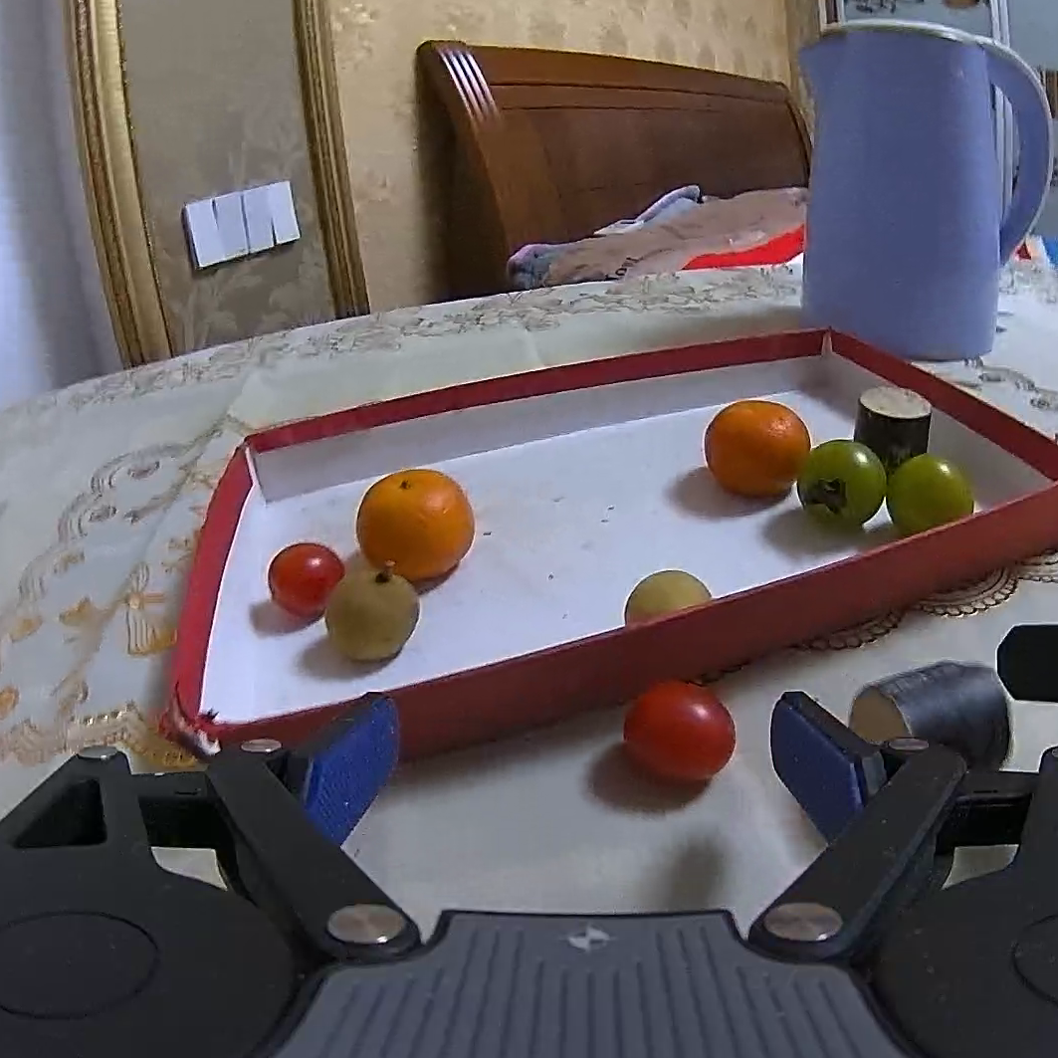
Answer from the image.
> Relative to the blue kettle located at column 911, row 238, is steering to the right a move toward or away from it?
Toward
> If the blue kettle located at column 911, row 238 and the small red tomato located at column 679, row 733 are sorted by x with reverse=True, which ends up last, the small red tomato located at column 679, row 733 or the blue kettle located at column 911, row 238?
The small red tomato
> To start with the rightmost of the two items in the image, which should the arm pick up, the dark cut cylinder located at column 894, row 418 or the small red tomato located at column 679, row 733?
The dark cut cylinder
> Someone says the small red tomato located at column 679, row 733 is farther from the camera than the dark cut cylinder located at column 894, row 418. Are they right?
No
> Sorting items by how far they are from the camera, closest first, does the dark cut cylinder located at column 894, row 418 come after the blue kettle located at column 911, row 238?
No
